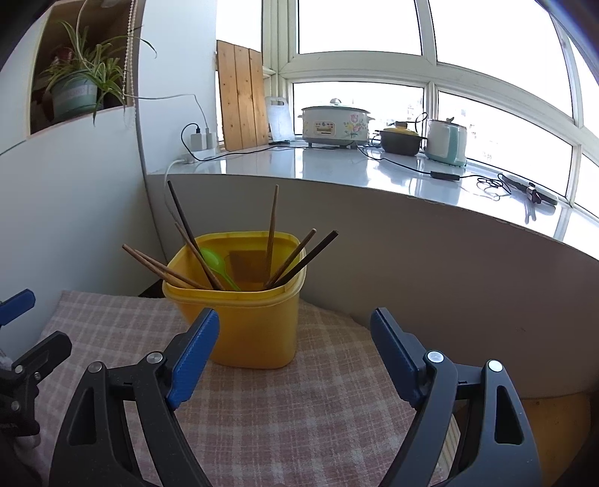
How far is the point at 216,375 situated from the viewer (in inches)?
9.67

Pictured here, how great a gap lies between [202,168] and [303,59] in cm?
79.7

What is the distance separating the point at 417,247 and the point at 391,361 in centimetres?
24.8

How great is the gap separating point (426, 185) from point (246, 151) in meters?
0.560

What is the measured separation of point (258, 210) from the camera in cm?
37.9

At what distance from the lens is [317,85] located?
0.878m

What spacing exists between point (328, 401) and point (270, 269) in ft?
0.552

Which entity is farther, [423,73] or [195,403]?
[423,73]

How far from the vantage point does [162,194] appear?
491 millimetres

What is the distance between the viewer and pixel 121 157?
41.8 centimetres

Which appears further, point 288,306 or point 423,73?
point 423,73

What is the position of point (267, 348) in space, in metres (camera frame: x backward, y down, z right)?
(-0.224, 0.103, -0.029)

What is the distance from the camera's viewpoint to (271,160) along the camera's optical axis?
0.493 meters

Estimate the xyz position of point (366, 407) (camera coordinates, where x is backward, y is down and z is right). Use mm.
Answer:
(-197, 171, 77)

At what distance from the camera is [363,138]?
2.352ft

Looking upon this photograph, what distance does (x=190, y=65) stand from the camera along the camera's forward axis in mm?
473

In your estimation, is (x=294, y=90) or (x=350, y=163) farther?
(x=294, y=90)
